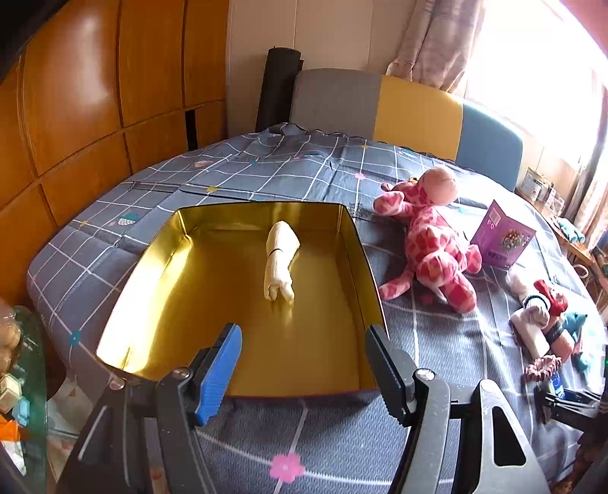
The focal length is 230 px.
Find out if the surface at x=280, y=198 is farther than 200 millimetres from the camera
Yes
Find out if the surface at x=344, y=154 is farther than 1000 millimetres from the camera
No
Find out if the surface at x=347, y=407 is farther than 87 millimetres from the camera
Yes
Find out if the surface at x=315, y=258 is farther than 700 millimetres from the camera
No
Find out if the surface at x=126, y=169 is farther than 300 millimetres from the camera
Yes
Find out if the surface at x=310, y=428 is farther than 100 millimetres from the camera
Yes
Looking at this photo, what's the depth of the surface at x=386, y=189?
423 millimetres
